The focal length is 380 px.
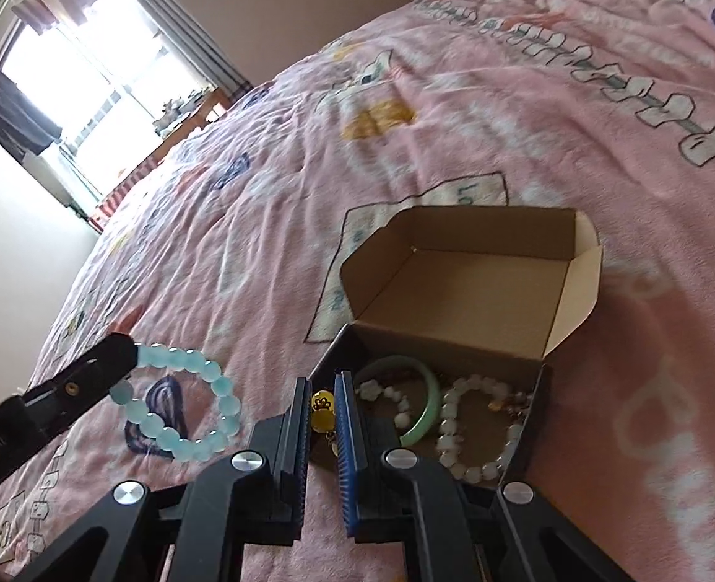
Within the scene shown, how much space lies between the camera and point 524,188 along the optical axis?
1.021 ft

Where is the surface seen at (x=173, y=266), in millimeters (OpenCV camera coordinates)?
(-329, -44, 628)

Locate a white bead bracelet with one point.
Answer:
(463, 439)

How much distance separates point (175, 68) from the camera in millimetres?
2133

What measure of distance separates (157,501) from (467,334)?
0.682 feet

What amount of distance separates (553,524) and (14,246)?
233.4cm

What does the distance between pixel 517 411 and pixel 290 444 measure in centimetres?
17.6

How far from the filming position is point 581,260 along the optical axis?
22.9cm

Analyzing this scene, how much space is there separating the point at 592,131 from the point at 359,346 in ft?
1.003

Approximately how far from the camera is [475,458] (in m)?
0.205

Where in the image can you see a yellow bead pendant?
(324, 408)

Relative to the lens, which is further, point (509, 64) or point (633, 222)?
point (509, 64)

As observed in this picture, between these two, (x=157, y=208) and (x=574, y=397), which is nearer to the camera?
(x=574, y=397)

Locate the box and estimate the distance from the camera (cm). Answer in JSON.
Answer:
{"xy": [470, 277], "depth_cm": 28.2}

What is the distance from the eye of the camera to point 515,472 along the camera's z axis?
0.564ft

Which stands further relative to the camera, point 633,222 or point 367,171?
point 367,171

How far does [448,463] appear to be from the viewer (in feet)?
0.672

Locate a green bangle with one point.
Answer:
(423,395)

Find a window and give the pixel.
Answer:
(79, 66)

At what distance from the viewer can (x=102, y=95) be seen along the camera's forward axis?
2.151 m

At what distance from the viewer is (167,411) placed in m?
0.383

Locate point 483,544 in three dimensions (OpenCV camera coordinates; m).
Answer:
(0.029, 0.055, 0.067)
